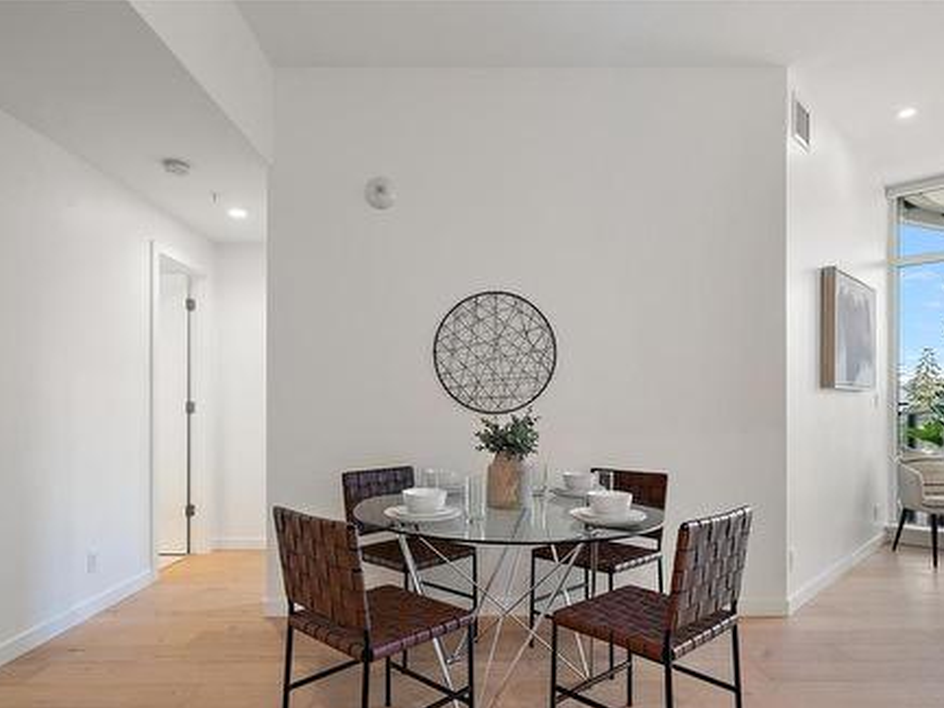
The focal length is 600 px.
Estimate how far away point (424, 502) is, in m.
2.016
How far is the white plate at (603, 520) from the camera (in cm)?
195.6
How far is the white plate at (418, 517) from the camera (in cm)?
201.3
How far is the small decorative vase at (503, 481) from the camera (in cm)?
224.4
